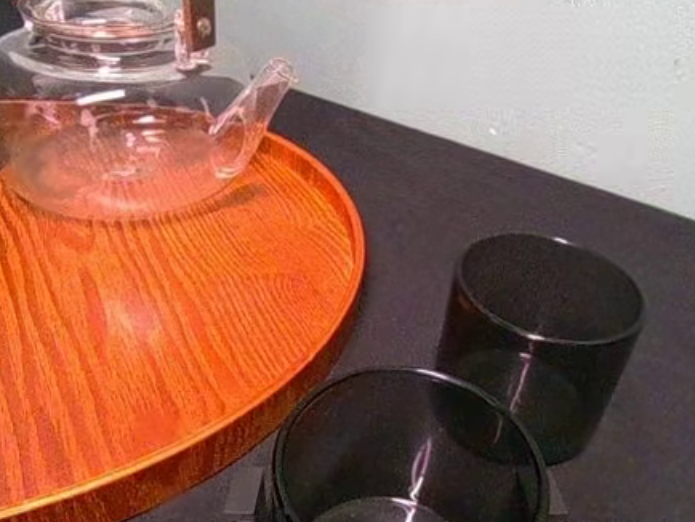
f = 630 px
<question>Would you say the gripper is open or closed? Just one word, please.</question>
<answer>Open</answer>
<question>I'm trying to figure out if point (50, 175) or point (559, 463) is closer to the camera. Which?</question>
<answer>point (559, 463)</answer>
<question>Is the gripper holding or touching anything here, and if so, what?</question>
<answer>It seems to be around the dark glass cup nearest the camera, though it's hard to tell whether it's touching it.</answer>
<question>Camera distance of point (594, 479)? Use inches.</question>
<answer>8.5 inches</answer>
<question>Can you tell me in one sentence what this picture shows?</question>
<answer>A clear glass teapot sits on a round orange-brown wooden tray, with two dark glass cups beside it on a black surface in front of a pale wall.</answer>
